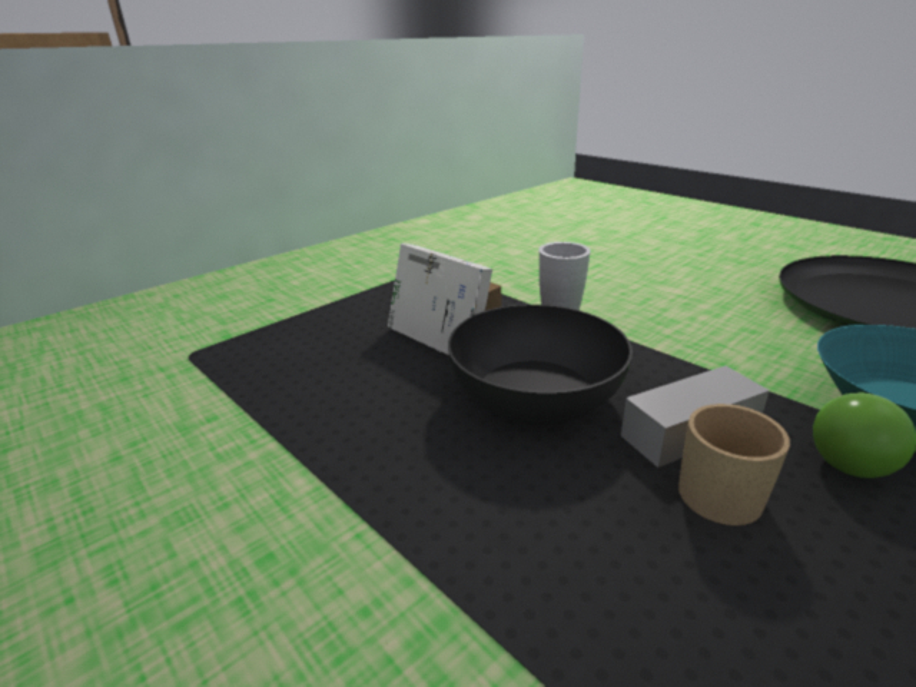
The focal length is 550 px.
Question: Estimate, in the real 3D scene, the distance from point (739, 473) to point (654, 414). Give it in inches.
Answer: 3.0

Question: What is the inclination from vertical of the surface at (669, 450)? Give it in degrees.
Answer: 0

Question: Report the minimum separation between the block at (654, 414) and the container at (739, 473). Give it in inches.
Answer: 0.5

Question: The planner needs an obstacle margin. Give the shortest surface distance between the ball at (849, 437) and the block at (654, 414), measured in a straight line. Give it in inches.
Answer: 1.3

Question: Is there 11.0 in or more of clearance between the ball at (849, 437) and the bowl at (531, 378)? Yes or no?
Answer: no

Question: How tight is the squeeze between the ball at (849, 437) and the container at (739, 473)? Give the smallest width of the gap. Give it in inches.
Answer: 1.9

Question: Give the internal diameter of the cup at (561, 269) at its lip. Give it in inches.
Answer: 1.8

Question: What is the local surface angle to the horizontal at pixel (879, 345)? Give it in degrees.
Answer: 54

